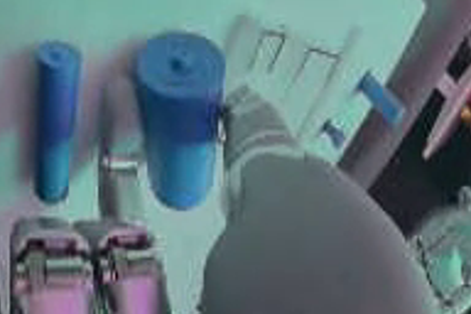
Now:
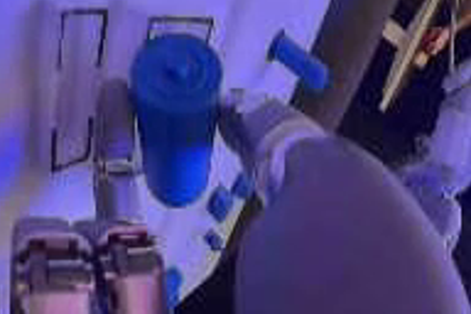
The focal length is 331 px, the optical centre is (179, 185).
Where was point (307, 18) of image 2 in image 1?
[386, 62]
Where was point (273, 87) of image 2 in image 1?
[352, 115]
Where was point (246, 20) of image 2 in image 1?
[348, 58]
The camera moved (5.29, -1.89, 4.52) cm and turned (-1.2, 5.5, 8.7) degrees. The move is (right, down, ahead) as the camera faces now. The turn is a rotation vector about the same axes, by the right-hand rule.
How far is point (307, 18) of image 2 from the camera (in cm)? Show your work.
Same point in image 1: (386, 62)
Lens distortion: too large to triangulate
Depth by eye ≈ 26.1 cm
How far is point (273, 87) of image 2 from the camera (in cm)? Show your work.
Same point in image 1: (352, 115)
Lens distortion: too large to triangulate
Depth by eye ≈ 27.2 cm
